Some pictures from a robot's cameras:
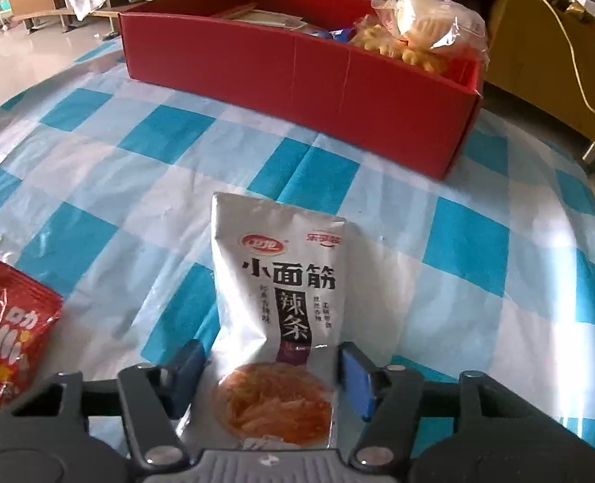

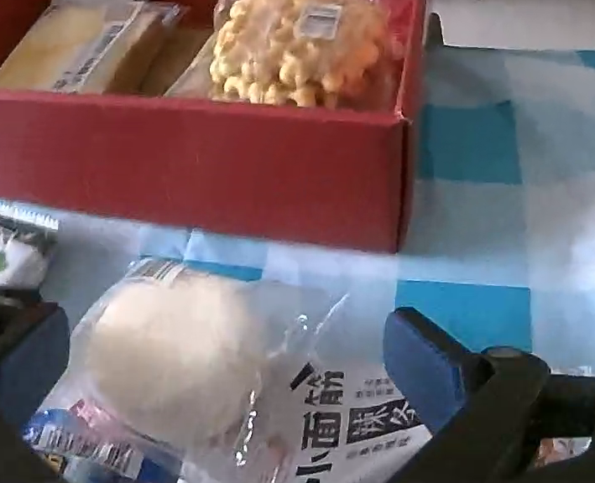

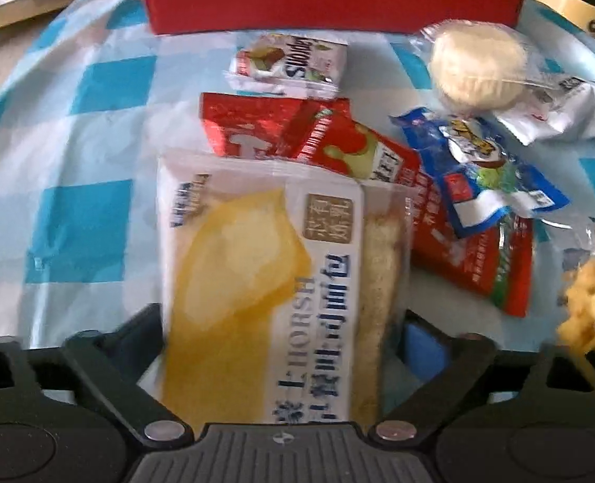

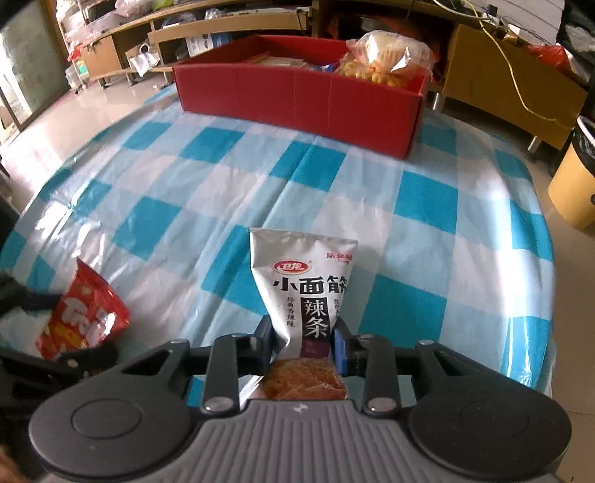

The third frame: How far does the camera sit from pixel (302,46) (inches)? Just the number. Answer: 8.3
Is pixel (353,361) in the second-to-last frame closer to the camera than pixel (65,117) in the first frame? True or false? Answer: True.
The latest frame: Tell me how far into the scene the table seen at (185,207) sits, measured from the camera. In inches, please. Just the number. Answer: 8.6
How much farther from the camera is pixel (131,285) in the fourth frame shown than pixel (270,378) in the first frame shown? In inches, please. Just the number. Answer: 2.8
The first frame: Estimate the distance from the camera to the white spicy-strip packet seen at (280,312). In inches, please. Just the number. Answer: 5.2
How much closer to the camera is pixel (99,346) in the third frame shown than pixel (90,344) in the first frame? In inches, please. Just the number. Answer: 2.3
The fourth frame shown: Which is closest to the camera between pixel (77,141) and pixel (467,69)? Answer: pixel (467,69)
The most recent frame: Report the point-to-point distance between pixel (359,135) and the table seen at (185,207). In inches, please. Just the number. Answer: 6.6
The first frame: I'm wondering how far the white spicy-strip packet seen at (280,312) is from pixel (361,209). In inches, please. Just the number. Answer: 3.9
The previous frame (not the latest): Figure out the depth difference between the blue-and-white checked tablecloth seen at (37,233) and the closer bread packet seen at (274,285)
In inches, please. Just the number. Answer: 1.5
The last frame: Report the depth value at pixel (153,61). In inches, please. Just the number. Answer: 34.2
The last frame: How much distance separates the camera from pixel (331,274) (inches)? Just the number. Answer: 5.6
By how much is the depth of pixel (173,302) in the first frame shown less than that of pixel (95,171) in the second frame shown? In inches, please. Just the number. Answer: 3.5
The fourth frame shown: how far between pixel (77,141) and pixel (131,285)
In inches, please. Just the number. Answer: 49.1
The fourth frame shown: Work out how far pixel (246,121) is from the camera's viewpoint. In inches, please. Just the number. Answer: 11.0
